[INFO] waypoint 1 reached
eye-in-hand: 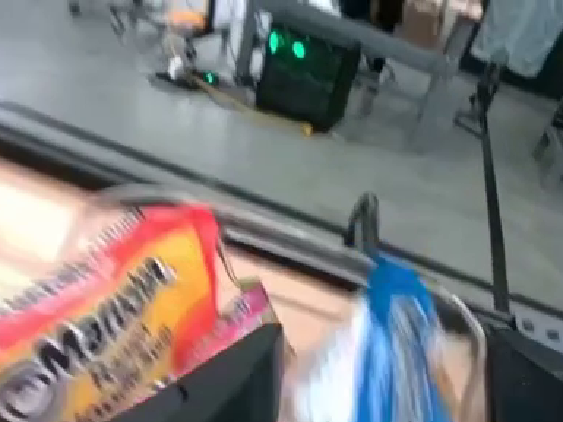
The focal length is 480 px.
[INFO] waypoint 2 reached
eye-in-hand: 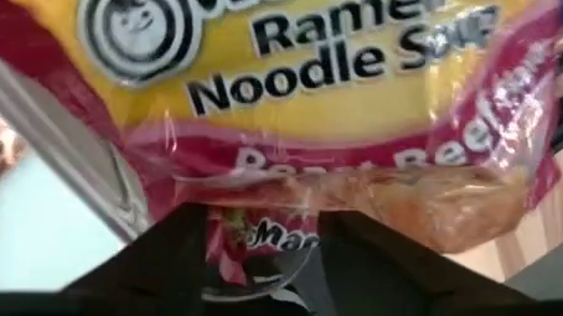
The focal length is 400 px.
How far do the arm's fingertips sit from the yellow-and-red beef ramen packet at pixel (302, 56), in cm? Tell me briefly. approx 5.0cm
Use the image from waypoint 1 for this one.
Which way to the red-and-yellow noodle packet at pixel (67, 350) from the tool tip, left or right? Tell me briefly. From what I can see, left.
